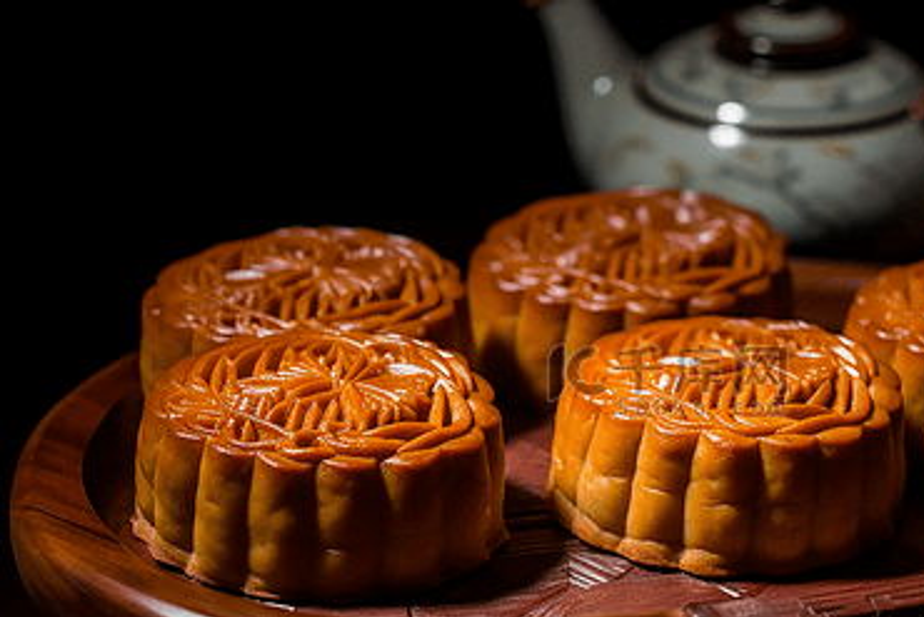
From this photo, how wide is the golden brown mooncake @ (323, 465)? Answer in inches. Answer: around 3.0 inches
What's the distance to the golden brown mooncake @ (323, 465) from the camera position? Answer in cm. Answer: around 51.0 centimetres
